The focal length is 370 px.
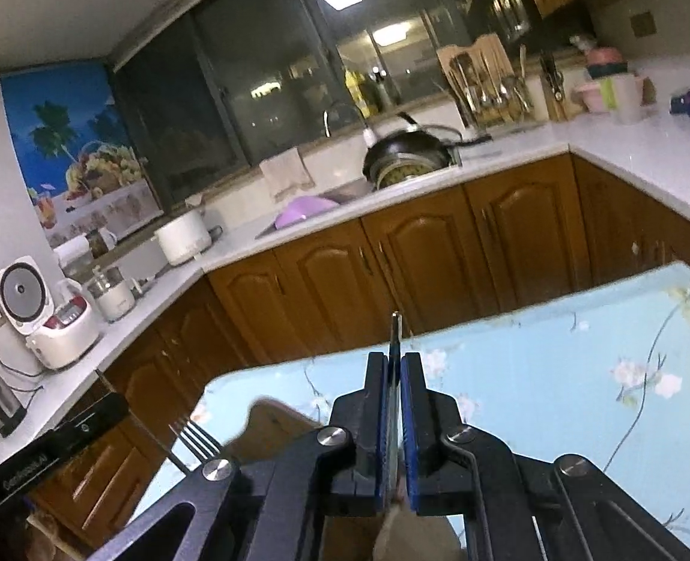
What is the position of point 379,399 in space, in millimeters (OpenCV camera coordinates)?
(9, 32, 95)

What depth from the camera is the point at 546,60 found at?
106.5 centimetres

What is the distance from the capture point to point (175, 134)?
1.96m

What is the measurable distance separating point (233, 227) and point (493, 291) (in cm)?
139.3

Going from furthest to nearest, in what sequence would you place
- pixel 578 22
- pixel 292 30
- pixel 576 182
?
1. pixel 292 30
2. pixel 578 22
3. pixel 576 182

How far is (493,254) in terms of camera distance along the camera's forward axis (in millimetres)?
1139

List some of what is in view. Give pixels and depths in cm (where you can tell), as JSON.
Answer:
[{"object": "white rice cooker", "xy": [45, 312]}, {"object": "fork", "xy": [196, 438], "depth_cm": 23.0}]

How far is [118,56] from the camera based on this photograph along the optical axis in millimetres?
1740

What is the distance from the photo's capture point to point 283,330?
149.1cm

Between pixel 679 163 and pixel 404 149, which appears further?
pixel 404 149

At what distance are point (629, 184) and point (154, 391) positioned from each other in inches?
56.68

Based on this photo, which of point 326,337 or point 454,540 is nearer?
point 454,540

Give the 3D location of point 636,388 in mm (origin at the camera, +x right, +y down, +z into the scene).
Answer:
(265, 106, 254)

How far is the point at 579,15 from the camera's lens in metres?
1.16

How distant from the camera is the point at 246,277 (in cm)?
140.9

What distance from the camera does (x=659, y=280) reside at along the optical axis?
0.34 meters

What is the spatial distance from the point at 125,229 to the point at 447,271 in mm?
1754

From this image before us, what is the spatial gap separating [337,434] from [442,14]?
185.9 cm
